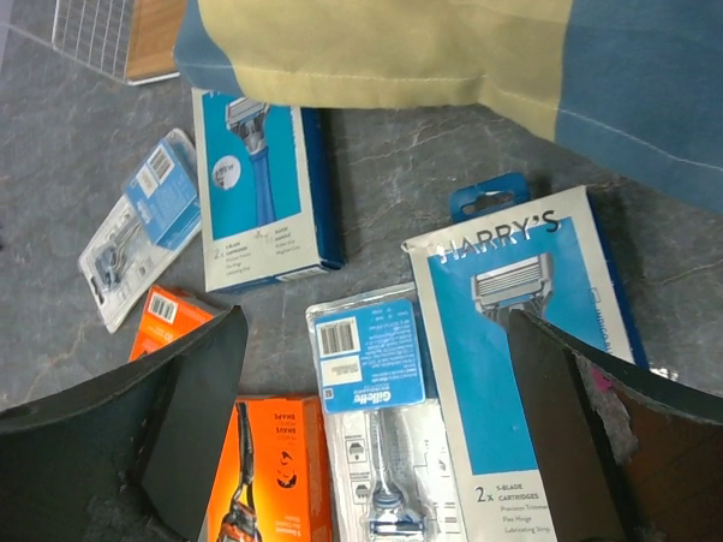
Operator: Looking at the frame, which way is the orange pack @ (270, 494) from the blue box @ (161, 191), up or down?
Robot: Down.
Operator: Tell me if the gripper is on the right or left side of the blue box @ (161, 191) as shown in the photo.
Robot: Right.
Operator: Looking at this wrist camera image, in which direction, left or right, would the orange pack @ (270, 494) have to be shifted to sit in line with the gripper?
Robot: Right.
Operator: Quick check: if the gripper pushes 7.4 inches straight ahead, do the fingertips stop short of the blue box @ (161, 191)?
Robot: Yes.
